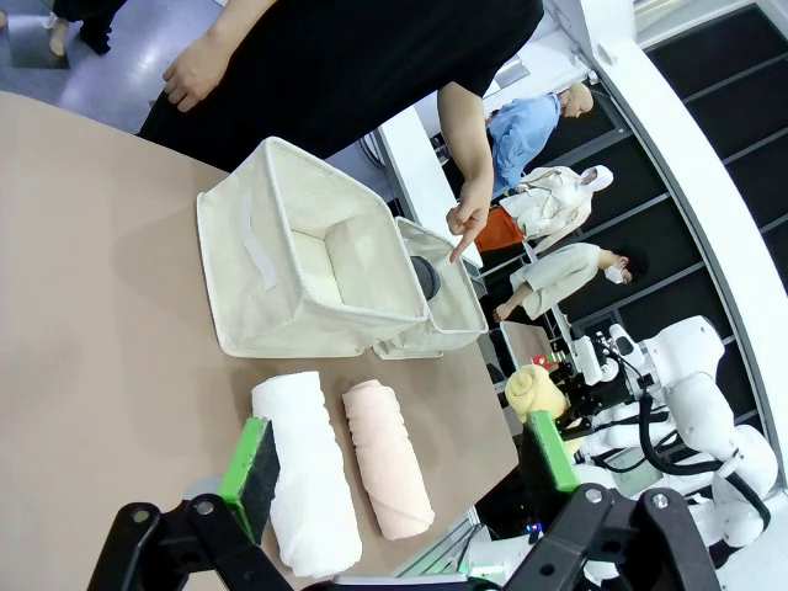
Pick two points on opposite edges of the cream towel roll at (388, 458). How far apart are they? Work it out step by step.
Real size ≈ 7.4 cm
Edges: (359, 468), (414, 451)
Apparent size = √((414 - 359)² + (468 - 451)²) = 58 px
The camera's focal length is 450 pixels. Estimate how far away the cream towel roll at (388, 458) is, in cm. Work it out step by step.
Depth = focal length · real size / apparent size = 450 · 7.4 / 58 = 57.4 cm
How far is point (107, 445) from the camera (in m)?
0.30
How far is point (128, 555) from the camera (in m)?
0.07
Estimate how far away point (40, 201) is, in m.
0.32
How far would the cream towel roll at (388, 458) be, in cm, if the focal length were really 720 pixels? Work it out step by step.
Depth = focal length · real size / apparent size = 720 · 7.4 / 58 = 91.9 cm
